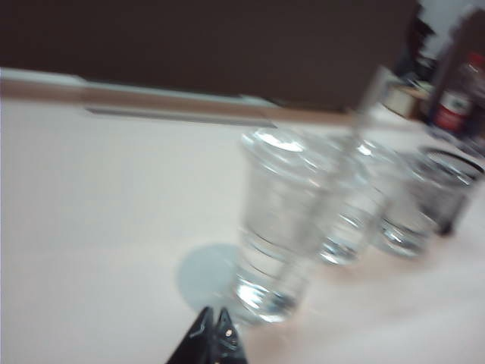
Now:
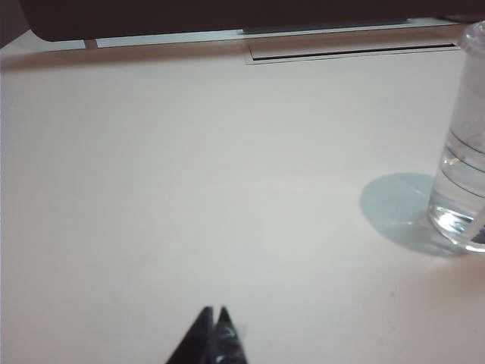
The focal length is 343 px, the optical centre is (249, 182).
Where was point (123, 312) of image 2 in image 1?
out of view
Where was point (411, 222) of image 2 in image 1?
[219, 294]
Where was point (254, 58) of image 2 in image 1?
[91, 110]
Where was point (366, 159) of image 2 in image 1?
[187, 229]
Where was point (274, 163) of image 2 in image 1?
[91, 231]
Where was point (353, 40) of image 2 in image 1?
[193, 108]
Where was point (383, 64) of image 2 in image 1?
[216, 135]
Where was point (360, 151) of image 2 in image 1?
[183, 220]
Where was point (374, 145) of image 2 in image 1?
[197, 214]
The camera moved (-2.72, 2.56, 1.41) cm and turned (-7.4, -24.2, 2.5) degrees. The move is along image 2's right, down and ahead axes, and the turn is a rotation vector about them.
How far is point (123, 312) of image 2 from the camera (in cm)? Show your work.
In image 1: out of view, so can't triangulate
Estimated depth: about 23.4 cm
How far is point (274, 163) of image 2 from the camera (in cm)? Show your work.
In image 1: (91, 231)
Lens distortion: small
With the camera's turn undone = (91, 231) rotated by (7.4, 24.2, -2.5) degrees = (248, 187)
Disparity in x = 248 - 274 = -26 px
Pixels from centre = 248 - 249 = -1 px
Depth = (focal length * move right - pixels from centre * move ahead) / disparity = (343 * (-2.72) - (-1) * 1.41) / (-26) = (-932.96 - (-1.41)) / (-26) = -931.55 / (-26) = 35.8 cm
